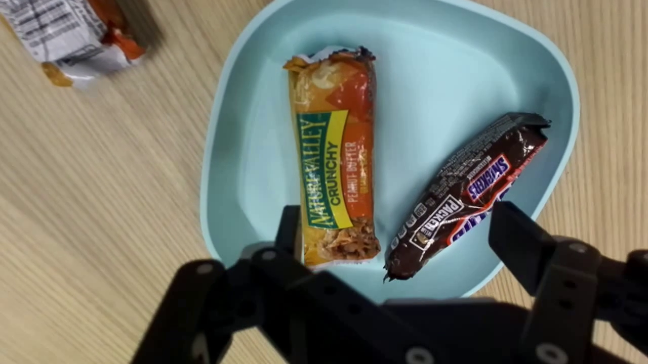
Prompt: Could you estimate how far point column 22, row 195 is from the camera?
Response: From the viewpoint of this photo, point column 22, row 195 is 210 mm away.

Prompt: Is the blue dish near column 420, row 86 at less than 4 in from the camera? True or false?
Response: false

